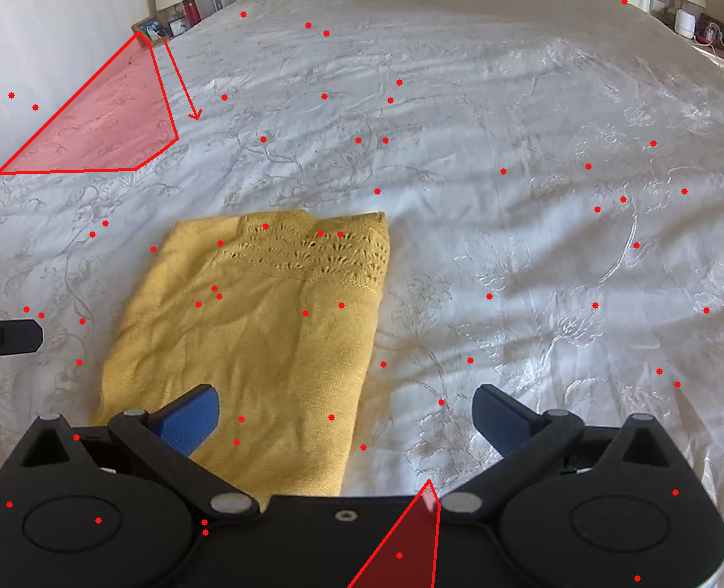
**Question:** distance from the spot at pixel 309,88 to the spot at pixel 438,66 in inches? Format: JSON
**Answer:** {"answer_in": 9}

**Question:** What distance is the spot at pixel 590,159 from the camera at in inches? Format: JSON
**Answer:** {"answer_in": 14}

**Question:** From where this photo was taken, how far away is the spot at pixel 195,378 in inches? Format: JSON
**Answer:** {"answer_in": 10}

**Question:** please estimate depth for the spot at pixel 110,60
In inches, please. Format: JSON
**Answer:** {"answer_in": 53}

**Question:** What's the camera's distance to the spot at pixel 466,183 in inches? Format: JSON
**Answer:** {"answer_in": 14}

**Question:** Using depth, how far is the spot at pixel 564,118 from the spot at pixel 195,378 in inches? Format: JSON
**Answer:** {"answer_in": 20}

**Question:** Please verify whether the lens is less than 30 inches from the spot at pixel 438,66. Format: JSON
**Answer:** {"answer": true}

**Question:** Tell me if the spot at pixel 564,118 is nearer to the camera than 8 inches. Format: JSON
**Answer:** {"answer": false}

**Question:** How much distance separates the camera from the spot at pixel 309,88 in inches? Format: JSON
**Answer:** {"answer_in": 22}

